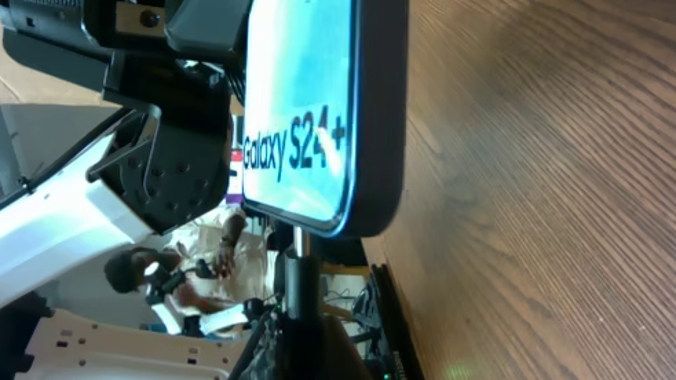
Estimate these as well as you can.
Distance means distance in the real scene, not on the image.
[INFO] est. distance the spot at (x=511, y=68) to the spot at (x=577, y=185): 10 centimeters
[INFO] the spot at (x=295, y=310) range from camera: 9 centimeters
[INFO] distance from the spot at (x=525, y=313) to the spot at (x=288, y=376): 26 centimeters
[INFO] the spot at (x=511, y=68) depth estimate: 31 centimeters
